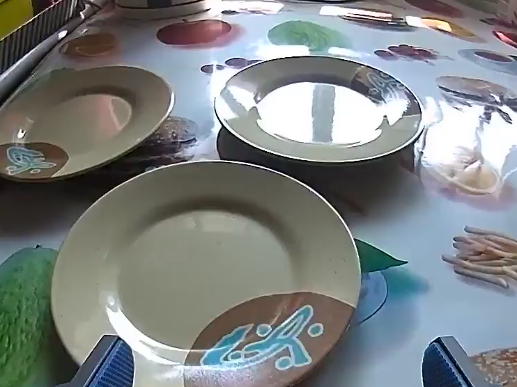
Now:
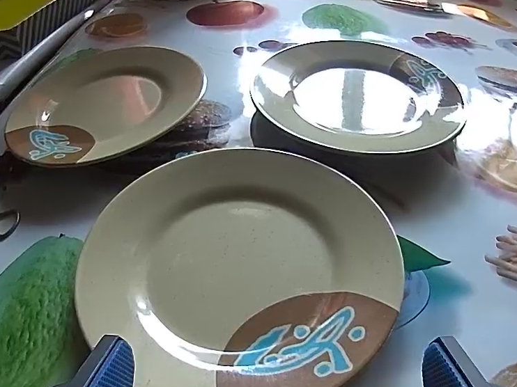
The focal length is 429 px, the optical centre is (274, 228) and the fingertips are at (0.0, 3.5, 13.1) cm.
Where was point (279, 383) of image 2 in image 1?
[243, 377]
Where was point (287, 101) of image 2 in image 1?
[251, 116]
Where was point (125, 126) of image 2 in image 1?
[97, 142]
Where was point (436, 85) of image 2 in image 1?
[395, 96]
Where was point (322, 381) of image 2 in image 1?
[283, 374]
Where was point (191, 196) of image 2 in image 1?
[159, 207]
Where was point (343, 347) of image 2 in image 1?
[303, 343]
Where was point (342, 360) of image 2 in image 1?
[301, 355]
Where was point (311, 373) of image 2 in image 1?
[273, 367]
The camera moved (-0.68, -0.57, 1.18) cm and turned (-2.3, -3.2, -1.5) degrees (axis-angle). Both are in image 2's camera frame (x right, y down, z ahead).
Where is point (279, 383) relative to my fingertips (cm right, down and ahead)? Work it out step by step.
Match in image 1: (243, 377)
Lens distortion: small
With the camera's turn undone = (243, 377) rotated by (2.3, 3.2, 1.5) degrees = (264, 357)
Disparity in y = 357 - 383 = -26 px
Pixels from centre = 357 - 228 = 129 px
Depth = (focal length * move down - pixels from centre * move ahead) / disparity = (429 * (-0.57) - 129 * 1.18) / (-26) = (-244.53 - 152.22) / (-26) = -396.75 / (-26) = 15.3 cm
Right of the camera ≈ 0.2 cm
Down from the camera ≈ 5.8 cm
Offset = (right, down, depth) - fingertips = (0.2, 5.8, 15.3) - (0.0, 3.5, 13.1) = (0.2, 2.3, 2.2) cm
Between the fingers? no
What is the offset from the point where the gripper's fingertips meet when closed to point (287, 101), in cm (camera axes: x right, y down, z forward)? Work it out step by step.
Match in image 1: (251, 116)
Lens distortion: too large to triangulate
Depth by eye ≈ 27.1 cm
Right of the camera ≈ 0.8 cm
Down from the camera ≈ -8.2 cm
Offset = (right, down, depth) - fingertips = (0.8, -8.2, 27.1) - (0.0, 3.5, 13.1) = (0.8, -11.7, 14.0) cm
Between the fingers? no
